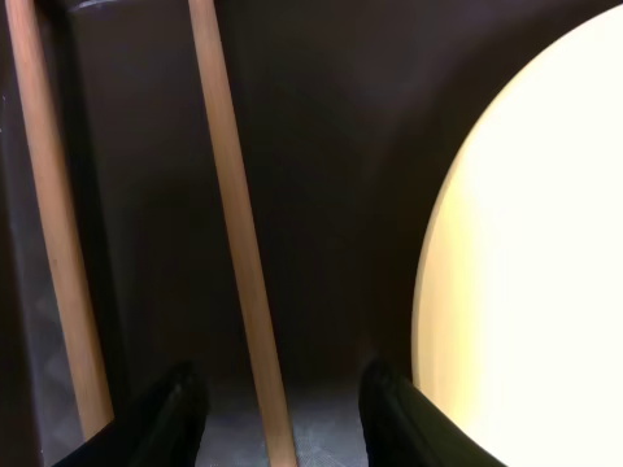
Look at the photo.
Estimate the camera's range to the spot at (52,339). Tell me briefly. Maybe 4.1 inches.
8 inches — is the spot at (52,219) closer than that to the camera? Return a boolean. true
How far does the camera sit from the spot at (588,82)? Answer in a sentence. It's about 5.0 inches away.
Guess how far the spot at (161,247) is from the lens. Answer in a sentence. The camera is 4.4 inches from the spot at (161,247).
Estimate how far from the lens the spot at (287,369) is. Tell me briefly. Maybe 4.6 inches.
